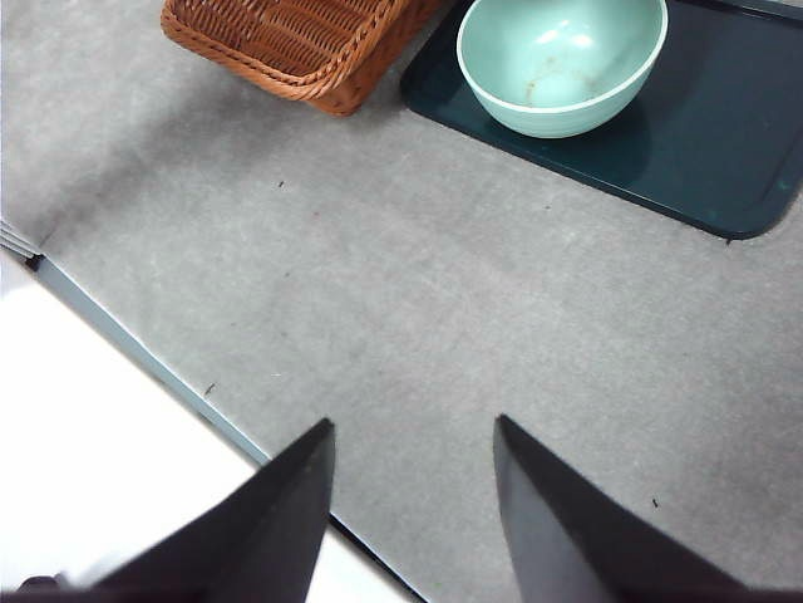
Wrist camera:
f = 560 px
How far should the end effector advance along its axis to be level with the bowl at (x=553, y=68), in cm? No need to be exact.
31 centimeters
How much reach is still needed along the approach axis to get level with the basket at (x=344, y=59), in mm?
299 millimeters
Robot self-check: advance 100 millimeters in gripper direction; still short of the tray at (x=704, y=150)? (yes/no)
yes
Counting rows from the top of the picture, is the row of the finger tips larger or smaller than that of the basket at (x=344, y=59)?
larger
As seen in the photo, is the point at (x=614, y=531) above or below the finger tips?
below
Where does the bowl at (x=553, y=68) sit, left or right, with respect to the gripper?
right
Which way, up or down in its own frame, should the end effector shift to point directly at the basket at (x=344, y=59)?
up
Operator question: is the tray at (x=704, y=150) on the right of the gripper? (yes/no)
yes
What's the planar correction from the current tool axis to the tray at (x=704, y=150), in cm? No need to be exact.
right by 18 centimeters; up by 3 centimeters
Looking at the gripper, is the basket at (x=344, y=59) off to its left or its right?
left
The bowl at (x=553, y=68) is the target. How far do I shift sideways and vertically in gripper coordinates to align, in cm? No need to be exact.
right by 10 centimeters; up by 8 centimeters
